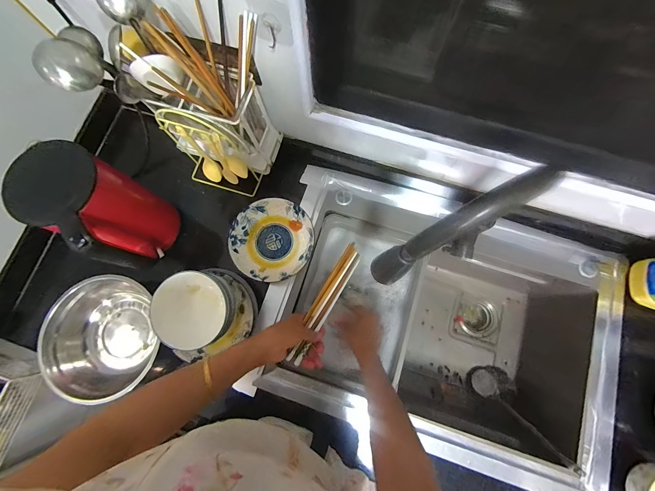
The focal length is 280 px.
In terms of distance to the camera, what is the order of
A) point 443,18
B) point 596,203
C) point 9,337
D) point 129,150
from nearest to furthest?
1. point 443,18
2. point 9,337
3. point 596,203
4. point 129,150

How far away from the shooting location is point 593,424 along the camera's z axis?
1.771ft

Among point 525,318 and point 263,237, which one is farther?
point 525,318

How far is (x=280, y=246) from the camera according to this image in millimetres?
610

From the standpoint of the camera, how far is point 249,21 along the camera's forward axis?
365 mm

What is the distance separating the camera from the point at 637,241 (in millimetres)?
595

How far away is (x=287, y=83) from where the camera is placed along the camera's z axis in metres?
0.54

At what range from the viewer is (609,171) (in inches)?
20.29

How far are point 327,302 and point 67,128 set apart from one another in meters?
0.73

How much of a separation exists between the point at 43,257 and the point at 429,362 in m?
0.97

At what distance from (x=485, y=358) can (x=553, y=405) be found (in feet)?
0.56

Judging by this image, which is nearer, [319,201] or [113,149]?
[319,201]

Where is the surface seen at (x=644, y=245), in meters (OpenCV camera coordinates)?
(0.667, 0.000, 0.591)

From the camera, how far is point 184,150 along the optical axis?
0.61m

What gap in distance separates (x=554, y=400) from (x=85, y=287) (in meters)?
1.01

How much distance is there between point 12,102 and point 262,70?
1.470 feet

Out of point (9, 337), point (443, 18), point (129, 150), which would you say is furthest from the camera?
point (129, 150)

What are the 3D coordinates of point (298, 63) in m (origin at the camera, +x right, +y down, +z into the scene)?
(-0.043, -0.273, 0.422)

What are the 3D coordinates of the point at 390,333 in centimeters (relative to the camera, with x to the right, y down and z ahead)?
(14.2, 19.7, 63.2)

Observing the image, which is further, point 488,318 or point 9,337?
point 488,318

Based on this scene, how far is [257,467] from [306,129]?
580mm

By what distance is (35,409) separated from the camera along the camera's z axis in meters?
0.75

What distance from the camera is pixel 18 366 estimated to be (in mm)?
586
